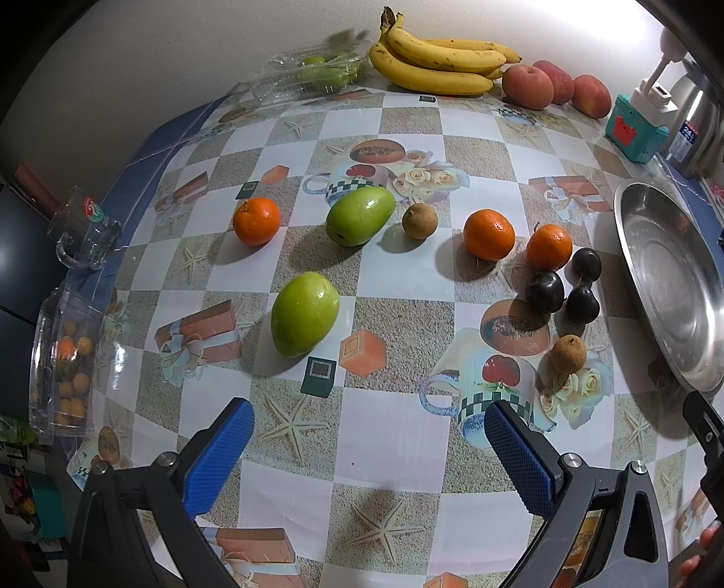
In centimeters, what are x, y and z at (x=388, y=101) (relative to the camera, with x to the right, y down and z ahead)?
(2.7, -26.8, 26.5)

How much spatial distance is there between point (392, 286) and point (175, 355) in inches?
7.29

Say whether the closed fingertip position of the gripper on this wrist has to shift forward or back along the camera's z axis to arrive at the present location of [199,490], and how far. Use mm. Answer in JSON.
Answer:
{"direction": "back", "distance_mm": 72}

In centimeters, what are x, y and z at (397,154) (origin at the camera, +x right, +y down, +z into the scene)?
(2.9, -15.5, 22.9)

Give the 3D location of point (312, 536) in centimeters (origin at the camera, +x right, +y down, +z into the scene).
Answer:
(-3.5, 14.2, 13.7)

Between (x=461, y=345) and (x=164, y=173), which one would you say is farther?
(x=164, y=173)

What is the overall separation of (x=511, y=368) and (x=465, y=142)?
0.22 m

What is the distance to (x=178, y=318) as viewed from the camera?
0.669 feet

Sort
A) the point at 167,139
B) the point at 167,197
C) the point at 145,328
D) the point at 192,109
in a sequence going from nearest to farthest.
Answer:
the point at 145,328
the point at 167,197
the point at 167,139
the point at 192,109

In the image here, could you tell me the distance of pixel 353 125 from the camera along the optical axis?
25.3 centimetres

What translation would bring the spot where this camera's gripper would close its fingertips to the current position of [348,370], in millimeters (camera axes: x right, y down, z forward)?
(-11, -2, 41)

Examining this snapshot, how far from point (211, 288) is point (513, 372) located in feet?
0.78

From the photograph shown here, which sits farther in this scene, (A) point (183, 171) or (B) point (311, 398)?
(A) point (183, 171)

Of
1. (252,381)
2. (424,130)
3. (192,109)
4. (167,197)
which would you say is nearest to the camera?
(252,381)

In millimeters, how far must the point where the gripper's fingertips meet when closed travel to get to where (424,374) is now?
49

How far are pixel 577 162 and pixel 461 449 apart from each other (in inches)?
12.44

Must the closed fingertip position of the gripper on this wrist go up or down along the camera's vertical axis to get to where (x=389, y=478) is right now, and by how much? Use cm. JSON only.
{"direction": "down", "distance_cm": 6.1}

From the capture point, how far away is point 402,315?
0.18 m

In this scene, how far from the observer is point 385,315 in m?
0.18

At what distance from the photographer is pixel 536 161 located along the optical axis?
209mm

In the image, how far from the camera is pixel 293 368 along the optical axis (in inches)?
6.93

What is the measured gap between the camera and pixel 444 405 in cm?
15.7

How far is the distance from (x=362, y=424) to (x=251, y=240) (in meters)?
0.16

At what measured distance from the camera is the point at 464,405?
0.15 m

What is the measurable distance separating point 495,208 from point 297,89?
339mm

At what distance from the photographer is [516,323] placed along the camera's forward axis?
0.550 ft

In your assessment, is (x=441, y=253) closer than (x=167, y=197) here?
Yes
